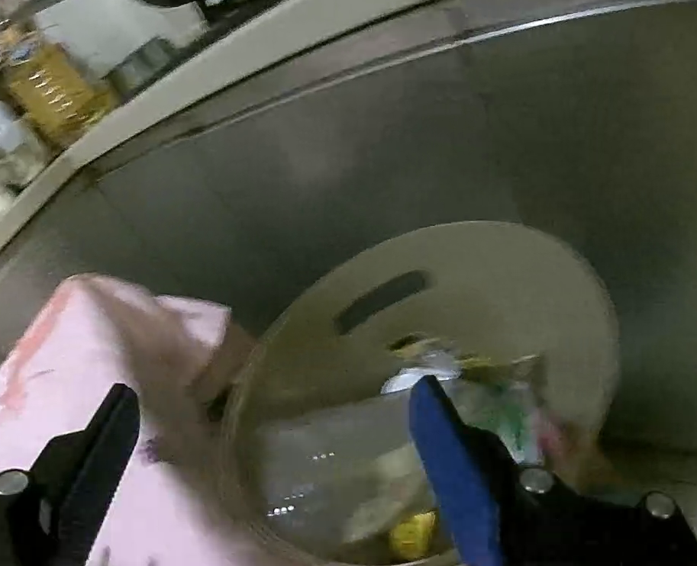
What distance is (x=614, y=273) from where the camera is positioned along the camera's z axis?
1.281 feet

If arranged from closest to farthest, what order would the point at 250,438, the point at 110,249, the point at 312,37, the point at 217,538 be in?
1. the point at 217,538
2. the point at 250,438
3. the point at 312,37
4. the point at 110,249

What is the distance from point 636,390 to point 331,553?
1.584ft

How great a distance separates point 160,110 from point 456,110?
1.175 feet

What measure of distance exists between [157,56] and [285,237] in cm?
69.9

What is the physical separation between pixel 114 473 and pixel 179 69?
0.473 metres

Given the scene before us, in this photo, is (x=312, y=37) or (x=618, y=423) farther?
(x=618, y=423)

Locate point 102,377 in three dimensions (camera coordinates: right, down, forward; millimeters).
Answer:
(-176, 70, 302)

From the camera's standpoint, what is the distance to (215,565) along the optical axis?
6.32 inches

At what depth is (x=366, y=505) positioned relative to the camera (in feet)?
0.608

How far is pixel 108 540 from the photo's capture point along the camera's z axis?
0.638 ft

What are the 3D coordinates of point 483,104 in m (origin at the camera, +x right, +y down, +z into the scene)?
(0.110, -0.137, 0.340)

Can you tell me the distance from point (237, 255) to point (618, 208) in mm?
559

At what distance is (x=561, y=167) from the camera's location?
0.344m

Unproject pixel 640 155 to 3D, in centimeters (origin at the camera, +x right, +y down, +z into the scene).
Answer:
(22.5, -9.2, 29.7)

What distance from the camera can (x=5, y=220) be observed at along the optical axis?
2.193ft

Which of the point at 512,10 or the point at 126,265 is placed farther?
the point at 126,265

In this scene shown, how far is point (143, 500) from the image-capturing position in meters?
0.200

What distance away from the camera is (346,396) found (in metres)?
0.331

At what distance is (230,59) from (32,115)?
810 millimetres

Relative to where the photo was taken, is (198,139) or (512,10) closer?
(512,10)

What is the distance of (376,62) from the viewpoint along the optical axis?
0.356 meters

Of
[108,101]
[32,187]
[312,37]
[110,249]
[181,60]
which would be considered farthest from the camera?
[108,101]
